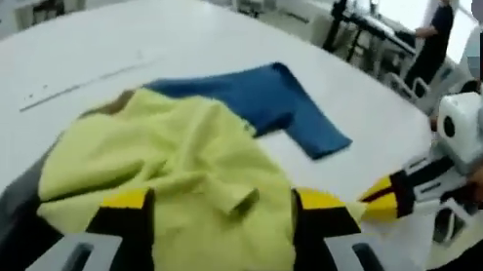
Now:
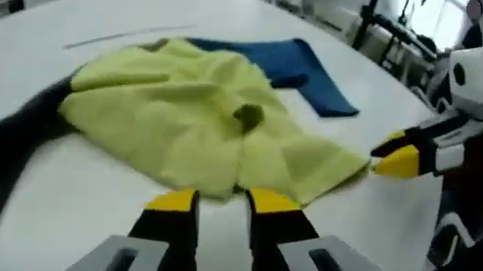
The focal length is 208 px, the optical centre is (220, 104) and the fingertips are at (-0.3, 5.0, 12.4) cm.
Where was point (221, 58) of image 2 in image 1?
[197, 113]
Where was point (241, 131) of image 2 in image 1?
[237, 216]
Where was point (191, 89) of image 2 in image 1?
[174, 184]
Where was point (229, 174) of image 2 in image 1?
[236, 267]
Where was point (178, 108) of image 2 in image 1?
[164, 207]
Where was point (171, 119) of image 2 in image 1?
[159, 223]
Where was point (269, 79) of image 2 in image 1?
[254, 128]
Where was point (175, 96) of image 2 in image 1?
[158, 193]
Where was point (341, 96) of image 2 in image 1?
[331, 127]
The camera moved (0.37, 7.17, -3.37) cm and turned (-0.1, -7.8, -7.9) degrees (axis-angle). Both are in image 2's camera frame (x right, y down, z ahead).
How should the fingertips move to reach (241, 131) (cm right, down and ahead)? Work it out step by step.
Same point in image 1: (237, 216)
Lens distortion: too large to triangulate
Depth ≈ 18.5 cm
Right of the camera = (x − centre x) × depth ÷ focal length = (241 − 220) × 18.5 ÷ 208 = 1.9 cm
Down from the camera = (y − centre y) × depth ÷ focal length = (131 − 104) × 18.5 ÷ 208 = 2.4 cm
From the fingertips = (right, down, depth) − fingertips = (1.9, 2.4, 18.5) − (-0.3, 5.0, 12.4) = (2.2, -2.6, 6.1) cm
Would closing now pinch that exact spot? no
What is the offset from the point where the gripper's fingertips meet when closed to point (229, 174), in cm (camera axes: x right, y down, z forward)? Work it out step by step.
Same point in image 1: (236, 267)
Lens distortion: too large to triangulate
Depth ≈ 15.8 cm
Right of the camera ≈ 0.7 cm
Down from the camera ≈ 5.5 cm
From the fingertips = (right, down, depth) − fingertips = (0.7, 5.5, 15.8) − (-0.3, 5.0, 12.4) = (1.0, 0.5, 3.4) cm
Would closing now pinch that exact spot? no
